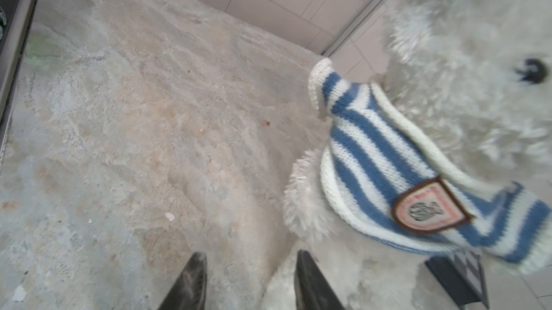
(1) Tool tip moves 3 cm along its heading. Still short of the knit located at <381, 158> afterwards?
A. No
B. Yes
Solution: B.
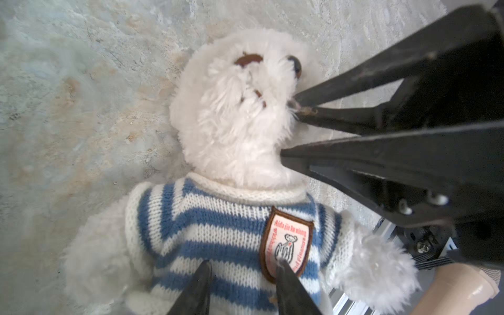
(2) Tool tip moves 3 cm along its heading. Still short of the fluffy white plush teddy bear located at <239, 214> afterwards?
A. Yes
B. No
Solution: B.
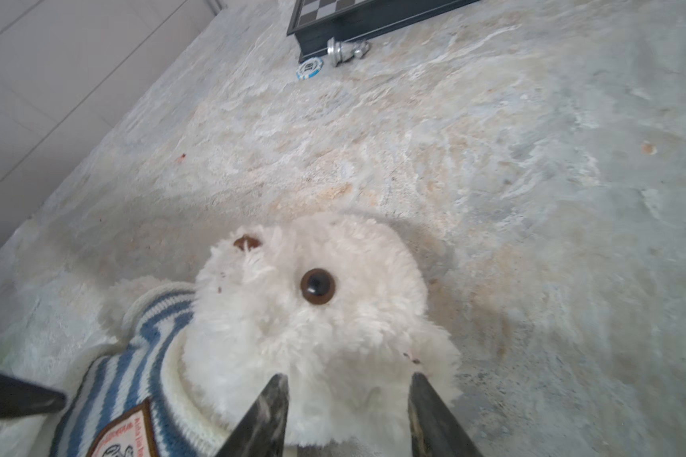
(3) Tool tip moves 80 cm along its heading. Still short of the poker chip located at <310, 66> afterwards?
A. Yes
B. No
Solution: B.
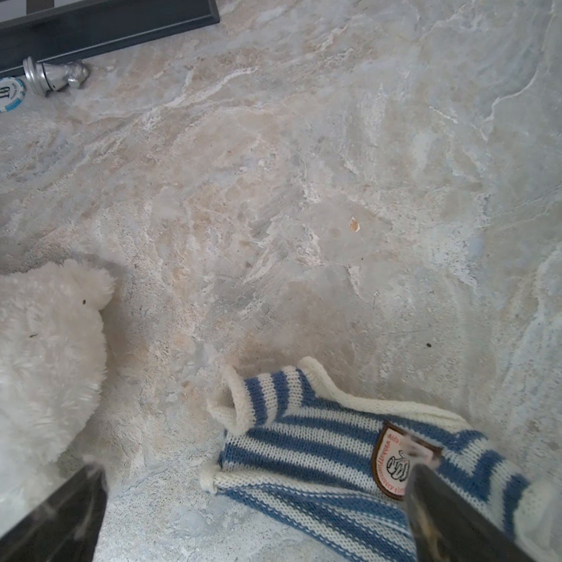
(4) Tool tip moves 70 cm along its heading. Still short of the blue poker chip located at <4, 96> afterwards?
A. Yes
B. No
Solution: B.
